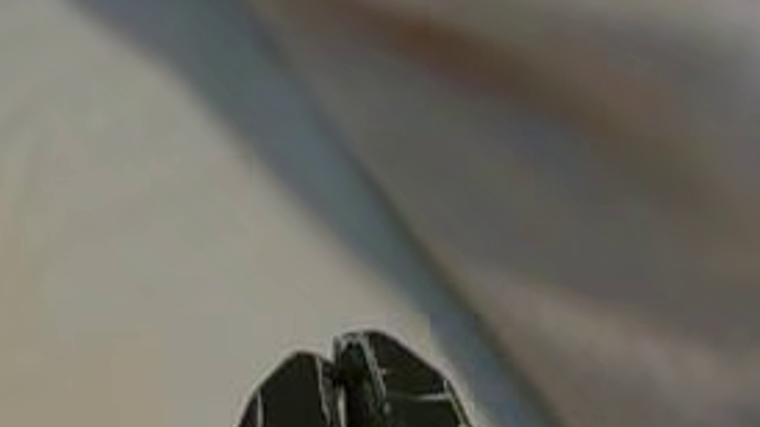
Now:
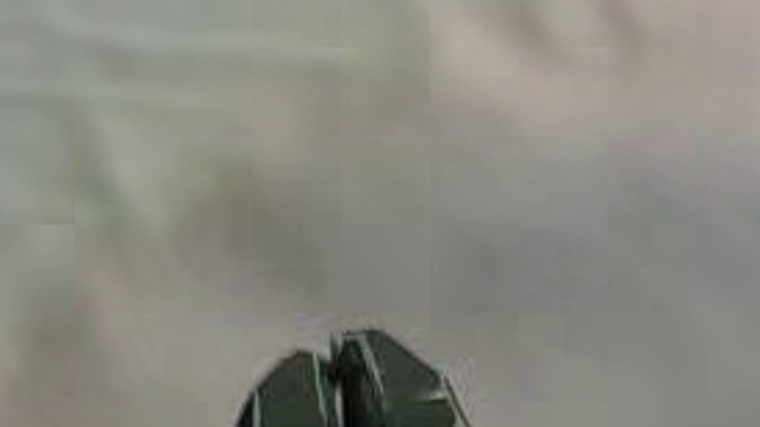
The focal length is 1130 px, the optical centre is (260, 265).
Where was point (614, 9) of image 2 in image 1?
out of view
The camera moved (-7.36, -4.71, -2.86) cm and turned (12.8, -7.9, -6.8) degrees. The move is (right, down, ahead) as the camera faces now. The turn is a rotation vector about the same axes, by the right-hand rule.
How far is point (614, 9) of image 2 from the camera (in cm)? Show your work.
Match in image 1: out of view, so can't triangulate
Estimated depth: about 51.7 cm
